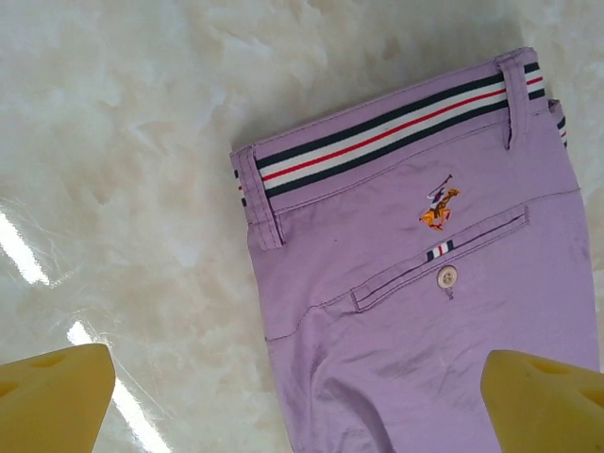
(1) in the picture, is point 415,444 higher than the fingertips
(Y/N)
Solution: N.
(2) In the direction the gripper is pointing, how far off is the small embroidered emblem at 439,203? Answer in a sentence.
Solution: Counting only the direction the gripper points, the small embroidered emblem at 439,203 is ahead of the jaw tips by 13.9 cm.
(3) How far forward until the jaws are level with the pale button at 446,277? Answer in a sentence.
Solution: The axial distance from the jaws to the pale button at 446,277 is 13.3 cm.
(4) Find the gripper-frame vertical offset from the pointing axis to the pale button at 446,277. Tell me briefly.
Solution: Shift 6.1 cm down.
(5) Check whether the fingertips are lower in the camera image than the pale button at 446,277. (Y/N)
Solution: Y.
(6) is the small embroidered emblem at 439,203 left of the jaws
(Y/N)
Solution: N
